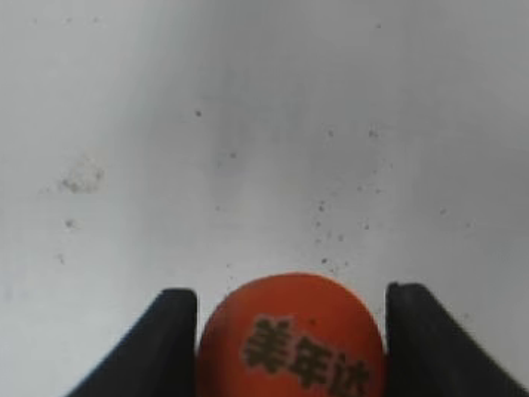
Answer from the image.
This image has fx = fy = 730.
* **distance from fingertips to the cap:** 2 centimeters
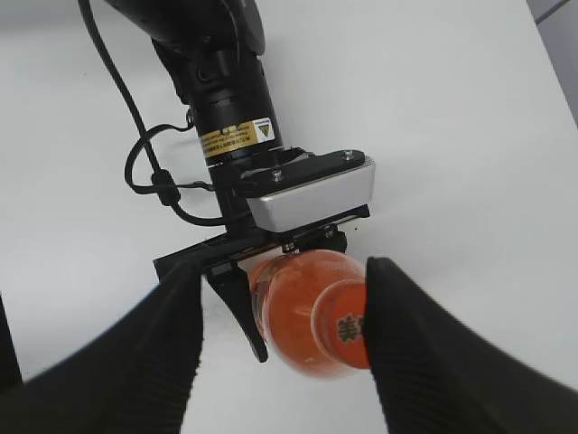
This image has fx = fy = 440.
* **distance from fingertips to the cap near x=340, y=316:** 3 centimeters
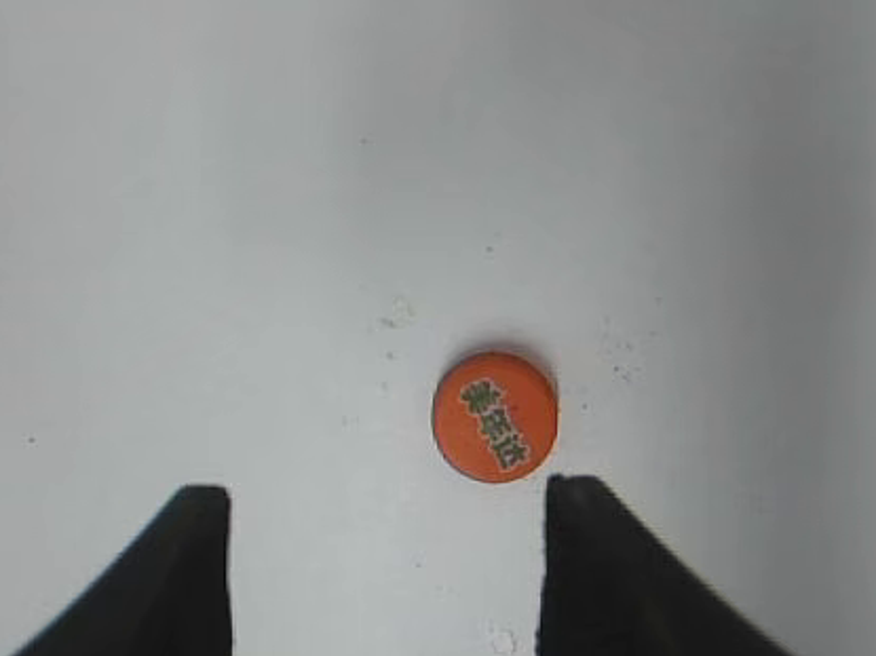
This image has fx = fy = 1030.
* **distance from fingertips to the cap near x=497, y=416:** 12 centimeters
